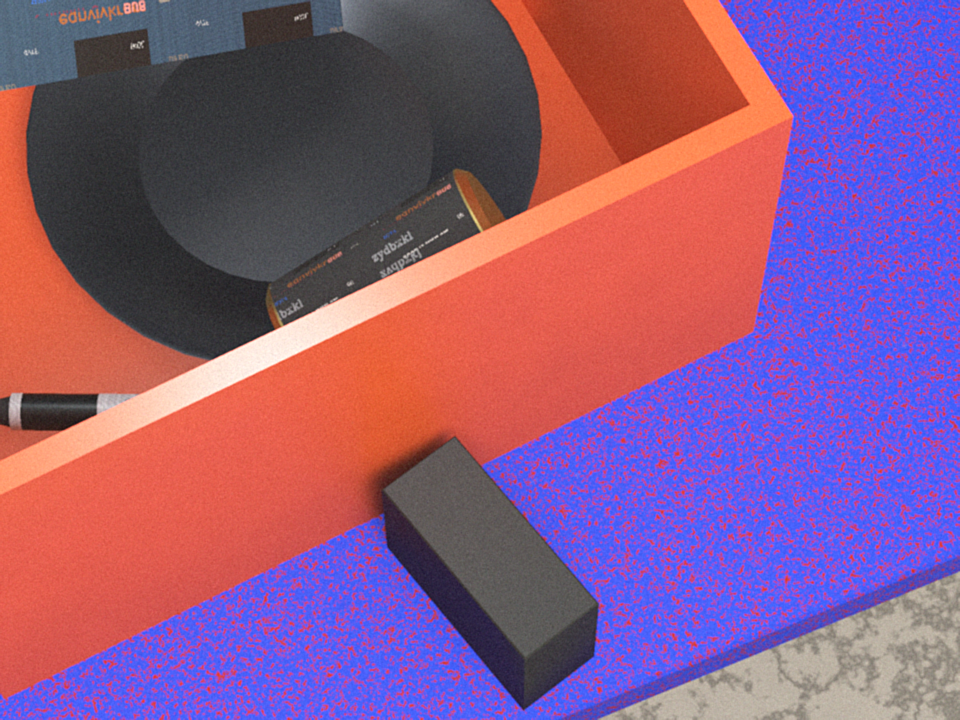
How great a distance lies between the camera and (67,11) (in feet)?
4.58

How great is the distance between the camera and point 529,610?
1.34m

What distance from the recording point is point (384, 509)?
1388 mm

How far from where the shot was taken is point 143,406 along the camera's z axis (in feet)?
4.03

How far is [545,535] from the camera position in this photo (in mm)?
1439

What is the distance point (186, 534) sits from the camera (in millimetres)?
1345

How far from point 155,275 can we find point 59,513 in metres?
0.25

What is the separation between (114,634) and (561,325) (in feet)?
0.84

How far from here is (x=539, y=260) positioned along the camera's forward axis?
127.8 centimetres

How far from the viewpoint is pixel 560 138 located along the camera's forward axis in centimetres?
152.1

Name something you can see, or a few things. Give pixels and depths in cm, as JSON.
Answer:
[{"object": "plate", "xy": [271, 158], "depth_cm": 151.3}]

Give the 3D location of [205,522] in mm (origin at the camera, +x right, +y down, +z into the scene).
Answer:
(-121, 72, 1344)

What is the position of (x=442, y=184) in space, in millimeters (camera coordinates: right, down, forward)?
(-17, -80, 1385)

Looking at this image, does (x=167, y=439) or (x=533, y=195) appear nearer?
(x=167, y=439)

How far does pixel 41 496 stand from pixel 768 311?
1.359ft

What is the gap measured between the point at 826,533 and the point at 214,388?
1.145 feet

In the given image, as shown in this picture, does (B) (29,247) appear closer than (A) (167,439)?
No

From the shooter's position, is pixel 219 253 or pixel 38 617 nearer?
pixel 38 617
